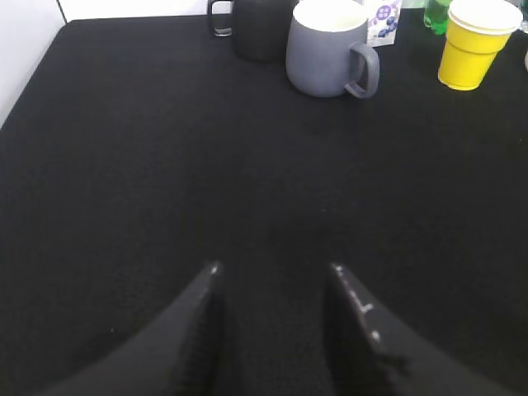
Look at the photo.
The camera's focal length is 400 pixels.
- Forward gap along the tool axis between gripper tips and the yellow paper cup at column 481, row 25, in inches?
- 13.6 in more.
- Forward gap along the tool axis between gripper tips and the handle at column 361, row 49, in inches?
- 13.0 in more.
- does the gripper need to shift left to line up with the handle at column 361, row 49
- No.
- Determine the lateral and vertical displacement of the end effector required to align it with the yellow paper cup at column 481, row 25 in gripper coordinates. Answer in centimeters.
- Move 21.6 cm right and 7.5 cm up.
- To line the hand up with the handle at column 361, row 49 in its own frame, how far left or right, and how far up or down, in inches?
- Go 3.7 in right and 2.1 in up.
